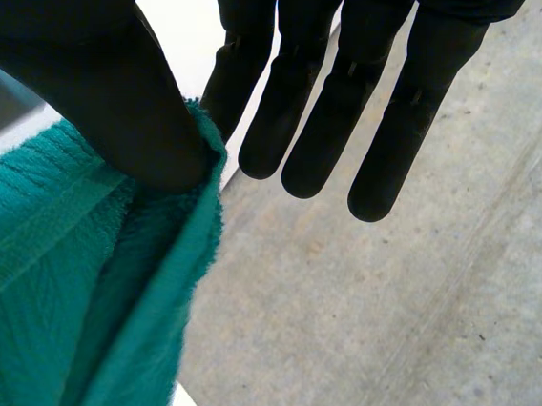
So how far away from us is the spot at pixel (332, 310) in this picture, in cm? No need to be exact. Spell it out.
Seventy-one centimetres
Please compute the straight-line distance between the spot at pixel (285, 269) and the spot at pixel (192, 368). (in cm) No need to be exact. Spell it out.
Thirty centimetres
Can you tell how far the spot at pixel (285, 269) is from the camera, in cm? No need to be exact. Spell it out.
Seventy-nine centimetres
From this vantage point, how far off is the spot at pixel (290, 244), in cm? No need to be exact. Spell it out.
Eighty-one centimetres
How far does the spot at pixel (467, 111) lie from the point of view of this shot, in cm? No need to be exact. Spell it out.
Seventy-five centimetres
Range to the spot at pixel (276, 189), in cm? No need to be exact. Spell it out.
Ninety centimetres
